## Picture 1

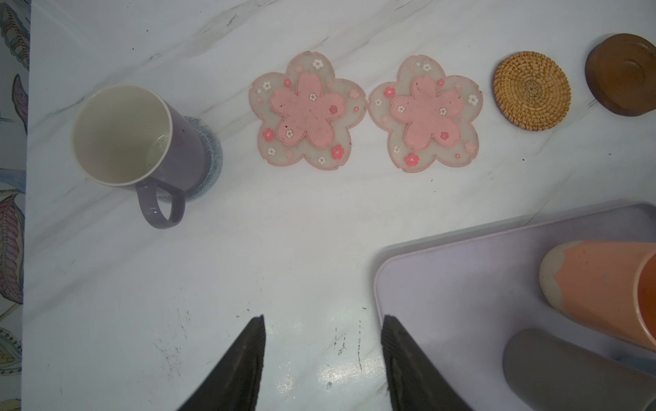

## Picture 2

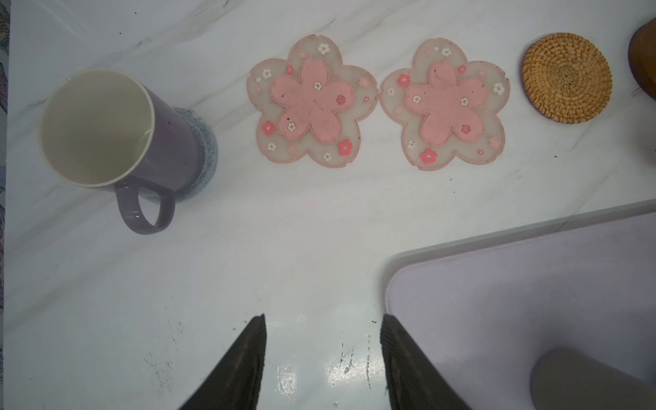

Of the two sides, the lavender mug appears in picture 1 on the left.
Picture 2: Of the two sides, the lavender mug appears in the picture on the left.
